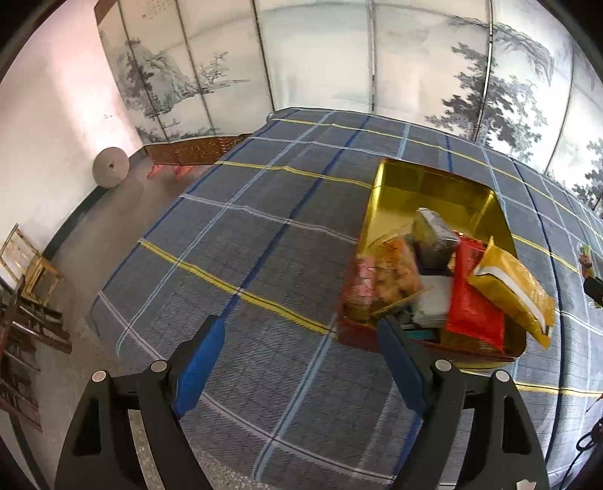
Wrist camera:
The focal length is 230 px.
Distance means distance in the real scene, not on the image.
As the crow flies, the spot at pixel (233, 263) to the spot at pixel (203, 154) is 155.4 cm.
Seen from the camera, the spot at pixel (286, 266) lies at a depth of 24.7 cm.
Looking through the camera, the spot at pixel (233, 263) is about 25.7 cm away.
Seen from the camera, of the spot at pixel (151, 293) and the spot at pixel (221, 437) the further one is the spot at pixel (151, 293).
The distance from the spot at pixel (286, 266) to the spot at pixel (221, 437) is 18.3 cm.
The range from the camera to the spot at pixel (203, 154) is 146.7 cm.
